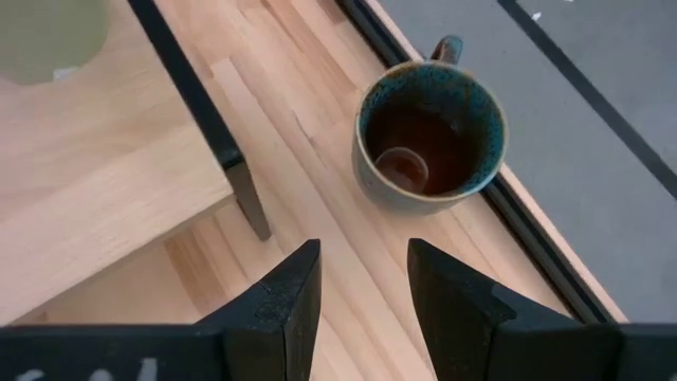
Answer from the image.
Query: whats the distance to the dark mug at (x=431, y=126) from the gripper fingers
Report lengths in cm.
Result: 20.3
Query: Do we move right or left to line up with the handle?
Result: right
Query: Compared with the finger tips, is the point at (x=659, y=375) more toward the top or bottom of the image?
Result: bottom
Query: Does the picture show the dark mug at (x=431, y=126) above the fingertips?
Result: yes
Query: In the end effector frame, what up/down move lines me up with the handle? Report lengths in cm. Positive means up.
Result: 6.5
